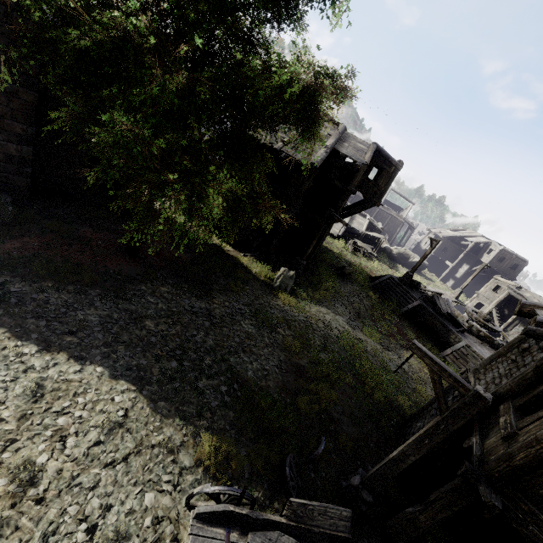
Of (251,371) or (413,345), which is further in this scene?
(251,371)

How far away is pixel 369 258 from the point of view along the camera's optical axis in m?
33.5

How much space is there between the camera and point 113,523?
14.4 feet

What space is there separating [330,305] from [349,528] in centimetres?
1284

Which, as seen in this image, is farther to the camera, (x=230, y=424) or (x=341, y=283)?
(x=341, y=283)

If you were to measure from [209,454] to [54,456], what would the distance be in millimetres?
2780

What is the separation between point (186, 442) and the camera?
6039 millimetres

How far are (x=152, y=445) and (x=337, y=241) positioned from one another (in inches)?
1188

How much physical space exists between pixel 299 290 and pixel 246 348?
7.85m

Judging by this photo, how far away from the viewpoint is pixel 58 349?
21.2 feet

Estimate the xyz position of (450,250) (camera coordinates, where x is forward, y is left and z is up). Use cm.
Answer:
(4409, -2914, 338)

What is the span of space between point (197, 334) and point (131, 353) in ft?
7.47

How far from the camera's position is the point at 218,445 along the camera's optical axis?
244 inches

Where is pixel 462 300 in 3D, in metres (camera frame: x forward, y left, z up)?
(39.03, -27.50, -4.21)

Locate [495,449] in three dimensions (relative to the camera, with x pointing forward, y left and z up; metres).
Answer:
(5.70, -4.71, -3.73)

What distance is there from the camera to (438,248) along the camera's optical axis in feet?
145

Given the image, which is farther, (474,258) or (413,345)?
(474,258)

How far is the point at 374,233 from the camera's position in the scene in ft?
118

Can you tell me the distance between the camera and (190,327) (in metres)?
9.41

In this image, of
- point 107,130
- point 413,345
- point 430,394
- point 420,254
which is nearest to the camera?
point 107,130

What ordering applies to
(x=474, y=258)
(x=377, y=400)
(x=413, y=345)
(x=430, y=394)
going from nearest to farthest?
(x=413, y=345) → (x=377, y=400) → (x=430, y=394) → (x=474, y=258)

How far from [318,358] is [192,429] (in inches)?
235

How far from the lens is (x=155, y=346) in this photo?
26.1ft
